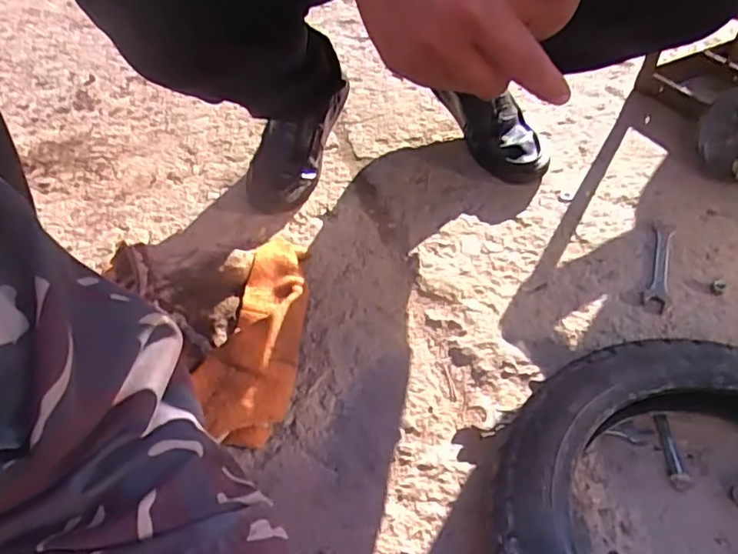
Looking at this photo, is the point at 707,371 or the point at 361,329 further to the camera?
the point at 361,329

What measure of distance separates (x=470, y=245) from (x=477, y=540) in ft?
1.209

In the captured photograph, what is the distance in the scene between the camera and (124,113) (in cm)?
96.2

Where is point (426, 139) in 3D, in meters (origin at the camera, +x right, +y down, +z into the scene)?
(0.090, -0.217, 0.902)

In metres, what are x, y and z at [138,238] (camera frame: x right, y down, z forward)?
(-0.311, -0.051, 0.772)

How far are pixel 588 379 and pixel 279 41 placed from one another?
0.452m

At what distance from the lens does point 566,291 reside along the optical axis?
2.263ft

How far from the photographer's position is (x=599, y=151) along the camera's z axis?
0.854 meters

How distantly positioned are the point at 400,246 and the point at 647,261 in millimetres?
306

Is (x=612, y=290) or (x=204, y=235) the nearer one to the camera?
(x=612, y=290)

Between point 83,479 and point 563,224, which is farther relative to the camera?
point 563,224

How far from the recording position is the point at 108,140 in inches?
35.93

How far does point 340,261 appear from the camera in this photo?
2.434 ft

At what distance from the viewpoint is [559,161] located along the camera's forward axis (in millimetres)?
842

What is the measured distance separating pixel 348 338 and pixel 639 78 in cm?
66.6

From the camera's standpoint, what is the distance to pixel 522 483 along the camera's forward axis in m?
0.471

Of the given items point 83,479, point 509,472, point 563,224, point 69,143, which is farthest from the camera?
point 69,143

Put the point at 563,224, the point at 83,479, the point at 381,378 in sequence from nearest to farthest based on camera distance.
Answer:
the point at 83,479
the point at 381,378
the point at 563,224

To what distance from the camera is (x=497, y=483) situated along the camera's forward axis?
48.6 centimetres

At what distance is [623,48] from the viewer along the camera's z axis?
1.874 ft

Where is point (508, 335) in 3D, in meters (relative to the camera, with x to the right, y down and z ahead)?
(0.159, 0.066, 0.651)

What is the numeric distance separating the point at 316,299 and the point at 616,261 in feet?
1.236

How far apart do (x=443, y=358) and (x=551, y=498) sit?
211mm
